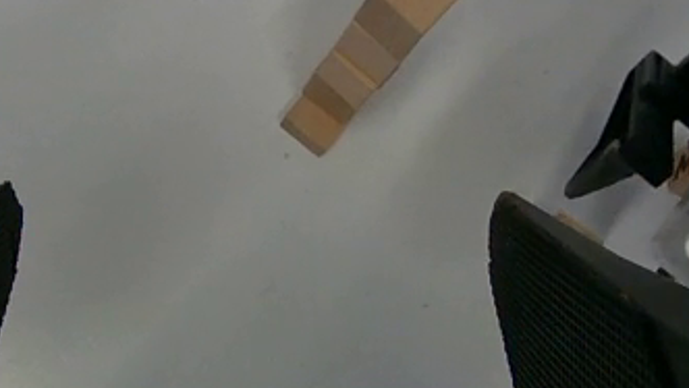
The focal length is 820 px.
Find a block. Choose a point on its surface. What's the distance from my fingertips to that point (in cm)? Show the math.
Where the fingertips would meet: pixel (248, 205), depth ~ 14.9 cm
Block: pixel (306, 123), depth ~ 45.8 cm
Forward = object depth - fingertip depth = 45.8 - 14.9 = 30.9 cm
Right of the fingertips ~ 2.0 cm
Down from the fingertips ~ -1.0 cm
Total distance = sqrt(forward**2 + right**2 + down**2) = sqrt(30.9**2 + 2.0**2 + (-1.0)**2) = 31.0 cm
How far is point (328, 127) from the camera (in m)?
0.458
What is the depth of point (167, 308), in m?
0.416
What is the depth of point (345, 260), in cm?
44.6
